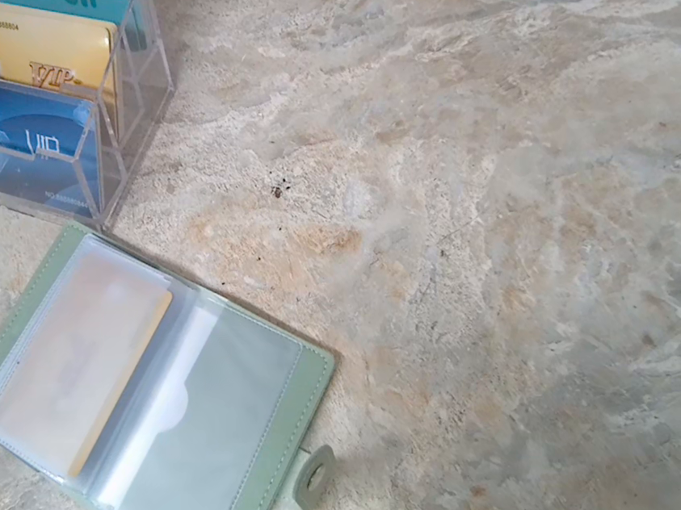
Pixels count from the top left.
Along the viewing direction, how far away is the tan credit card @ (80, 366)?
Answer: Approximately 243mm.
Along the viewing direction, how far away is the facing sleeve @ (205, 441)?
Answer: Approximately 235mm.
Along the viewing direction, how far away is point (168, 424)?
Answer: Approximately 238mm.
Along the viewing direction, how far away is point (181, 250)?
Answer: Approximately 276mm.
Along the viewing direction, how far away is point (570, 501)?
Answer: Approximately 228mm.
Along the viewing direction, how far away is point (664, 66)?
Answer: Approximately 296mm.
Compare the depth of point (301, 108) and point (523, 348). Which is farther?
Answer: Point (301, 108).
